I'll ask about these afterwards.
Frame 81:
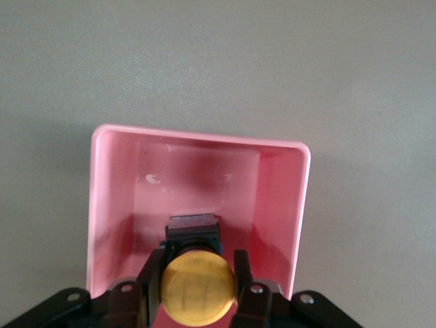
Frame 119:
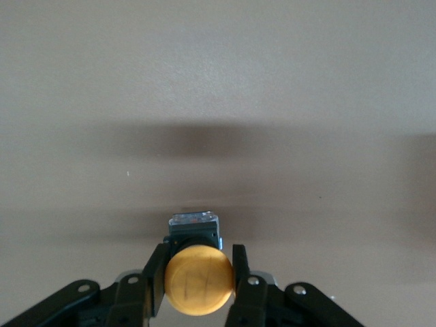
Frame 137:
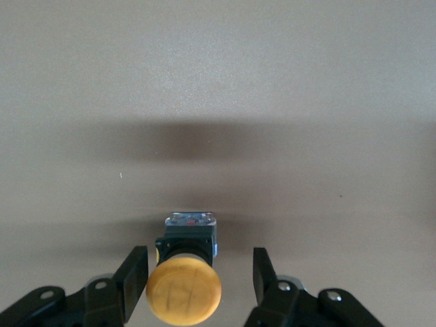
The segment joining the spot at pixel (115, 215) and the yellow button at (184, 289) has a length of 97 mm.
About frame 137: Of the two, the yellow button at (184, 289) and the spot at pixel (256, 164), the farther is the spot at pixel (256, 164).
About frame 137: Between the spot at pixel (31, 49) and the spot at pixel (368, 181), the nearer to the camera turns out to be the spot at pixel (31, 49).
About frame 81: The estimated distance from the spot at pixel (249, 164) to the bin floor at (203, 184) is 37 mm.
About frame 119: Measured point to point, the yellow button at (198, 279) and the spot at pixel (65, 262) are 169 mm apart.
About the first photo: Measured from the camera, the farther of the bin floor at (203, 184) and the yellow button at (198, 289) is the bin floor.
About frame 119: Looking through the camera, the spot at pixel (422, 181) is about 235 mm away.
